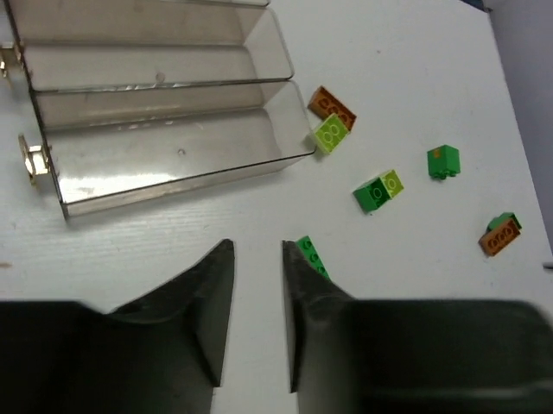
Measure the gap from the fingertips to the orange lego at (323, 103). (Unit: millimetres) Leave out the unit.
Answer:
323
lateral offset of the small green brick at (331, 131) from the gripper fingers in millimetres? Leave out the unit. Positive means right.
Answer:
+78
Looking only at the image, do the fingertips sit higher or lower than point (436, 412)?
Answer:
higher
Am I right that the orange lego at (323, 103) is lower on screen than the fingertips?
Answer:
no
